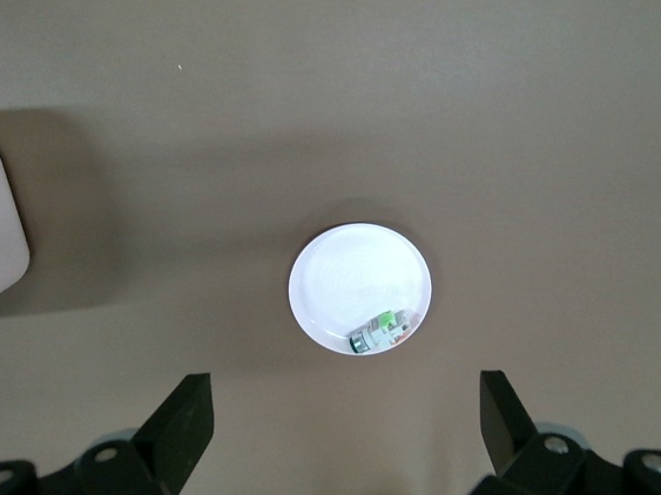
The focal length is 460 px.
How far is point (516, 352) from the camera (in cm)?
64.1
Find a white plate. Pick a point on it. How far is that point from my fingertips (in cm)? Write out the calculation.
Where the fingertips would meet: at (345, 380), depth ≈ 16.4 cm
White plate: at (358, 271), depth ≈ 59.6 cm
Forward = object depth − fingertip depth = 59.6 − 16.4 = 43.2 cm
Right of the fingertips ≈ -1.2 cm
Down from the fingertips ≈ 1.4 cm
Distance = √(forward² + right² + down²) = √(43.2² + (-1.2)² + 1.4²) = 43.2 cm
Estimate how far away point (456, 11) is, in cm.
52.3
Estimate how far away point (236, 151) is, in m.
0.554
